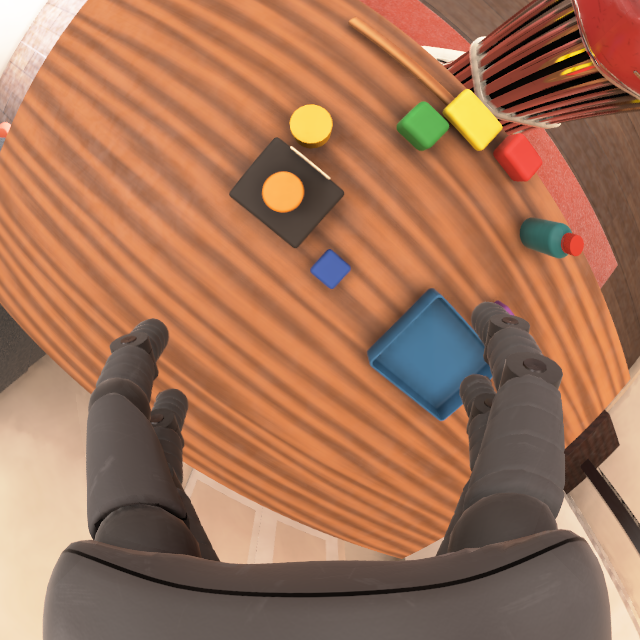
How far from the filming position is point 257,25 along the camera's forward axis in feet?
1.16

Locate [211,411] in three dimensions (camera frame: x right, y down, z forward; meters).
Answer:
(-0.231, 0.195, 0.628)

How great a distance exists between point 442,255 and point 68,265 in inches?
28.71

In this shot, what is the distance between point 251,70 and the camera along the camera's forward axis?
38.8 centimetres

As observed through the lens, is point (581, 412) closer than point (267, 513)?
Yes

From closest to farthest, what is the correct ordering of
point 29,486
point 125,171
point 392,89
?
point 392,89 → point 125,171 → point 29,486

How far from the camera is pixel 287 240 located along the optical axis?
44.0cm

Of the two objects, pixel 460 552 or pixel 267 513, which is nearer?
pixel 460 552

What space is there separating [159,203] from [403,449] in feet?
2.34

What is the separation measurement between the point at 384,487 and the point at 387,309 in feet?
1.60

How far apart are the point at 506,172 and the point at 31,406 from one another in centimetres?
187.6

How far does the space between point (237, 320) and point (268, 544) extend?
54.42 inches

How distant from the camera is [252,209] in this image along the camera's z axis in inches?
16.61

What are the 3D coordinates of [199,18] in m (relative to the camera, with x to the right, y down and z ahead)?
(-0.208, -0.520, 0.339)

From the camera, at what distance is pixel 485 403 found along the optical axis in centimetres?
11.5

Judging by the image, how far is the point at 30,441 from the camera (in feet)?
2.92

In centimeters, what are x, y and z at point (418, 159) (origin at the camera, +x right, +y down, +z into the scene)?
(15.8, -25.8, 44.7)

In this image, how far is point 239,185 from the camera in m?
0.41

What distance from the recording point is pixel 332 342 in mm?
566

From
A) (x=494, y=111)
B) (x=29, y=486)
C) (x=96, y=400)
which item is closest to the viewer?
(x=96, y=400)

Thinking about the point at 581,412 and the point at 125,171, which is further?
the point at 581,412

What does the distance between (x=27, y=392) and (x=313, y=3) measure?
1.77 meters

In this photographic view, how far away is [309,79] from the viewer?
1.304ft
